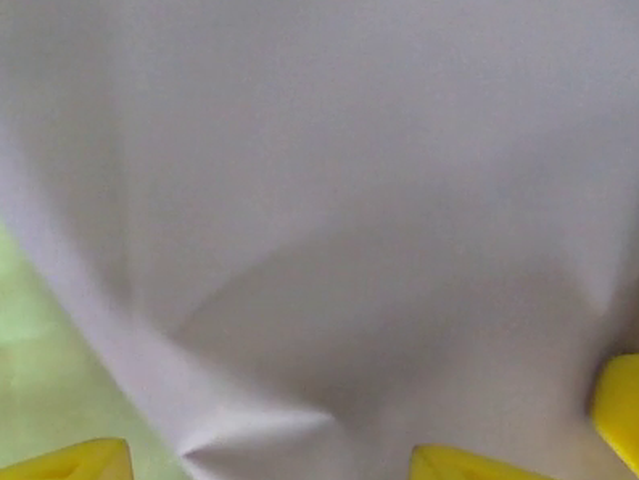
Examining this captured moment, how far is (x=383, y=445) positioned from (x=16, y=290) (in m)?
0.077

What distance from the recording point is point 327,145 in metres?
0.113

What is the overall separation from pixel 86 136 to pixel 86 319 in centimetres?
3.1

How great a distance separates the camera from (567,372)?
14.2 centimetres

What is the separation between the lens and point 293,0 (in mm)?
106

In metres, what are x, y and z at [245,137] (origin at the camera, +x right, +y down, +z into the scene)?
(-0.013, -0.017, 0.108)

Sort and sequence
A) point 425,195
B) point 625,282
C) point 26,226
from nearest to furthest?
point 26,226 → point 425,195 → point 625,282

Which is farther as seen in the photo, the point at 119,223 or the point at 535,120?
the point at 535,120

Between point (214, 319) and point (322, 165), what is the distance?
3.4 centimetres

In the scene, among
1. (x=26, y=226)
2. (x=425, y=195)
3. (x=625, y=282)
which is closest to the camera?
(x=26, y=226)

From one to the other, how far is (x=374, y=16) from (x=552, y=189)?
0.166 ft

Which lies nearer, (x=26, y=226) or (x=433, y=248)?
(x=26, y=226)

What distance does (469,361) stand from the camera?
133mm

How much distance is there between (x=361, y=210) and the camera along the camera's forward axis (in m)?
0.118

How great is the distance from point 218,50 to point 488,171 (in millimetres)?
57

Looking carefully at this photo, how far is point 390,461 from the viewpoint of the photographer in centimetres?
13.1

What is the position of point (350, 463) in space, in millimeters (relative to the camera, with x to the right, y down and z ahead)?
(6, 45, 128)

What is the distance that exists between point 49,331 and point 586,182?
10.8 cm

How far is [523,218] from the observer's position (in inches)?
5.11

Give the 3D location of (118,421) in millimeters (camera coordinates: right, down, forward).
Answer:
(-36, 32, 110)

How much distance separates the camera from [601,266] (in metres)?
0.139

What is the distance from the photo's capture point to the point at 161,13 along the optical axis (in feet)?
0.326

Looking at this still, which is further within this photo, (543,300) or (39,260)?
(543,300)
